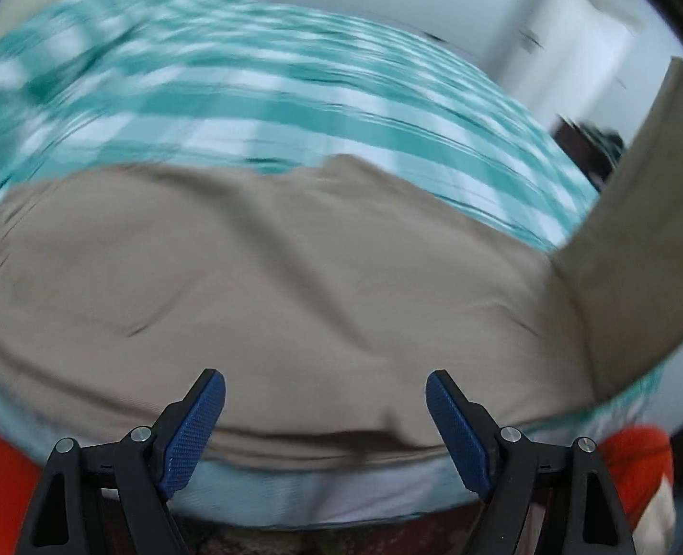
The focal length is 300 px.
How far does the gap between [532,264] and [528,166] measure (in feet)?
1.216

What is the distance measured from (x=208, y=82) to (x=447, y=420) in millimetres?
494

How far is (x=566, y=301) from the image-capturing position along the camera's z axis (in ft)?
0.952

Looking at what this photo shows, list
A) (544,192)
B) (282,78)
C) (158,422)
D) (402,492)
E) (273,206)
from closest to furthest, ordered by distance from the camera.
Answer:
(158,422) < (402,492) < (273,206) < (282,78) < (544,192)

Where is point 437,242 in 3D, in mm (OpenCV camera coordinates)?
(93, -34, 276)

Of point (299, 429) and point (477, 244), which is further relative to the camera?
point (477, 244)

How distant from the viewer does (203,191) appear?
22.1 centimetres

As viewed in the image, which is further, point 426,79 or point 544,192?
point 426,79

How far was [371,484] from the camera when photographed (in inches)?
5.96

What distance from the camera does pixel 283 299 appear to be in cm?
18.4

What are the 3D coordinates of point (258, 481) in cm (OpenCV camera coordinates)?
(-4.5, 11.5, 13.3)

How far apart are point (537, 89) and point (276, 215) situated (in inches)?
134.00

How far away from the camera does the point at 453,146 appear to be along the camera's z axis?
1.405ft

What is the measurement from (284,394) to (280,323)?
0.146 feet

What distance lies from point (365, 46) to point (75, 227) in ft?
2.932

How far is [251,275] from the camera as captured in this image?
0.187m

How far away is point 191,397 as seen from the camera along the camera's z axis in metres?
0.082

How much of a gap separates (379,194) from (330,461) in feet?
0.751

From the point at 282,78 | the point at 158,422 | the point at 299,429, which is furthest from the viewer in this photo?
the point at 282,78

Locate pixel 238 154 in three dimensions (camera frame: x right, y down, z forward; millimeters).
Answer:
(-106, -131, 278)

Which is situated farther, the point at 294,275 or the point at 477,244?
the point at 477,244

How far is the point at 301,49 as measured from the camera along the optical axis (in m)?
0.535

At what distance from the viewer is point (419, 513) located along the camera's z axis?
0.162 metres
